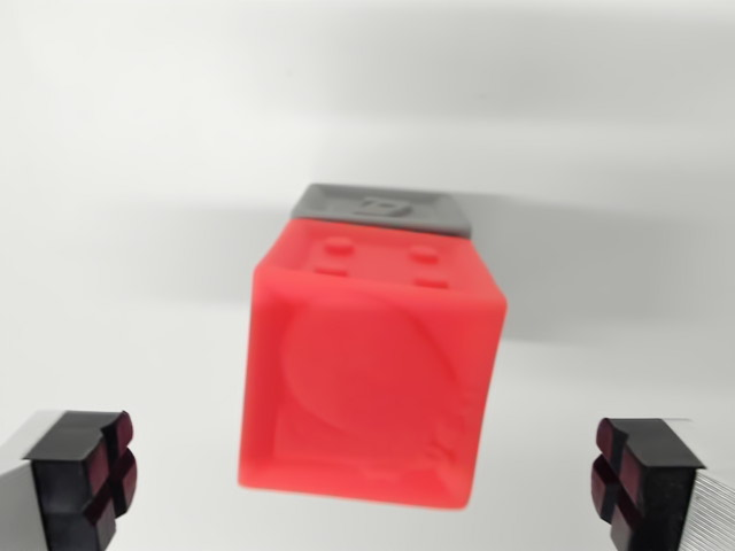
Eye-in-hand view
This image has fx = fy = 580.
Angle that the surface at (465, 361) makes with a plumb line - 88°
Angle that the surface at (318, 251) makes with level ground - 88°
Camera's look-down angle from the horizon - 73°
